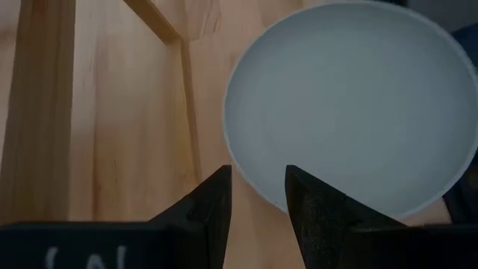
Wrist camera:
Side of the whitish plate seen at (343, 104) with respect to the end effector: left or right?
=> right
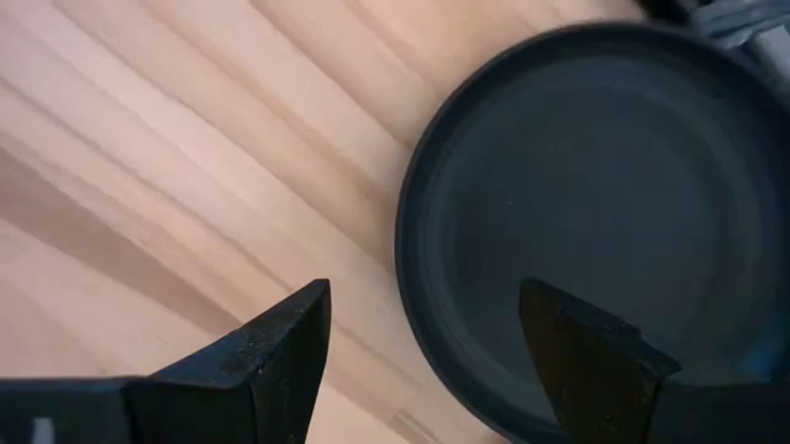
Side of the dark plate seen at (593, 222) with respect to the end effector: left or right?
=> right
